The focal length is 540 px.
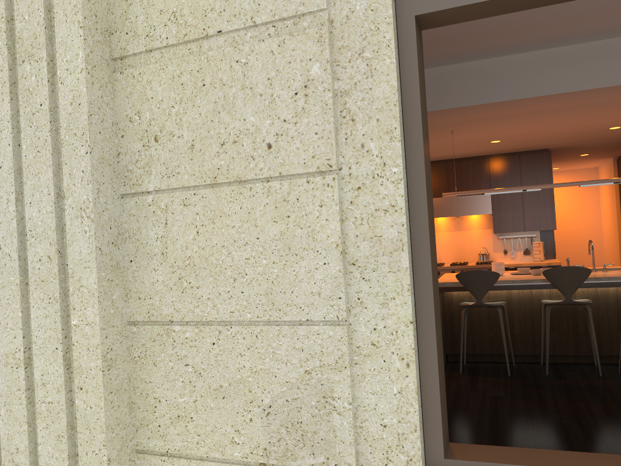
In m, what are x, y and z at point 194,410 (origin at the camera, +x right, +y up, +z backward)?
(-0.46, -0.70, -2.14)

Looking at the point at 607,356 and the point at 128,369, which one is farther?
the point at 607,356

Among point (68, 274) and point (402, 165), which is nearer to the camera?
point (402, 165)

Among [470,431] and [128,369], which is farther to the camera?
[470,431]

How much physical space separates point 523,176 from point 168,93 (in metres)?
7.06

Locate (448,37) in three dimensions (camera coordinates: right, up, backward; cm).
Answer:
(111, 158, -433)

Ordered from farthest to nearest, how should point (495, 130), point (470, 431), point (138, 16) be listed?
point (495, 130)
point (470, 431)
point (138, 16)

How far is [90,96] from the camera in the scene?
215 centimetres

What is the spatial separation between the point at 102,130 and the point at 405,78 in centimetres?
123

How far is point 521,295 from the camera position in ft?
18.5

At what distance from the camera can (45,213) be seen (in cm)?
223

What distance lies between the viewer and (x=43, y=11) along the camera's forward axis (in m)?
2.22

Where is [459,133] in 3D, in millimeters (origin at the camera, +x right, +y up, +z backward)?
(1755, 1176, -6341)

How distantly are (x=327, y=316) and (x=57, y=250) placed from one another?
3.79ft

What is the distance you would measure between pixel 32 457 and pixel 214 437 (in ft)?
2.77

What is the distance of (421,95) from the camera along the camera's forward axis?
6.26 ft

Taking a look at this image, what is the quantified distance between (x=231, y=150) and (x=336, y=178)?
44 cm

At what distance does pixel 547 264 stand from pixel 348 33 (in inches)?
265

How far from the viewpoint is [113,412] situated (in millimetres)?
2154

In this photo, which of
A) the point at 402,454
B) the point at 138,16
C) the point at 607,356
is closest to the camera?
the point at 402,454

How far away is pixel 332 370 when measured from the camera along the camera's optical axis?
1.92 metres

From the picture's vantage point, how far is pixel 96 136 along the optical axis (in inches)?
85.3

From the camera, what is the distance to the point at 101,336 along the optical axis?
6.97ft
